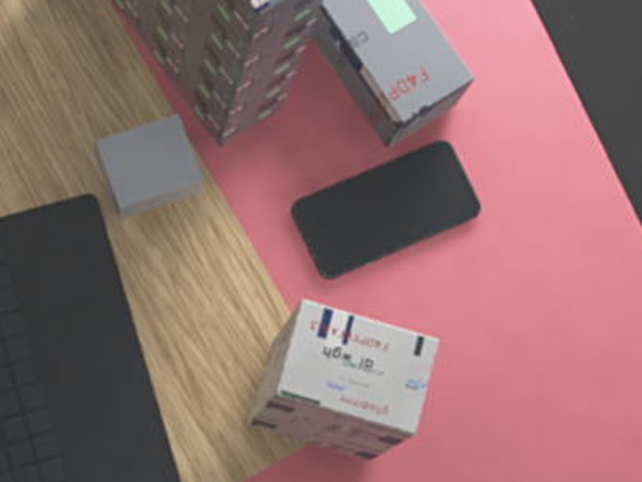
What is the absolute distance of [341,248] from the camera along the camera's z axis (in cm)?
131.9

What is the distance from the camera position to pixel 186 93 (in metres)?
1.319

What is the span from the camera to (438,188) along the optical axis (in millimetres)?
1341

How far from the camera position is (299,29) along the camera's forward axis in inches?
45.24

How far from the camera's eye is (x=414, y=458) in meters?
1.298

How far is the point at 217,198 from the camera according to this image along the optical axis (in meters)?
1.321

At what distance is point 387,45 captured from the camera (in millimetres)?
1296
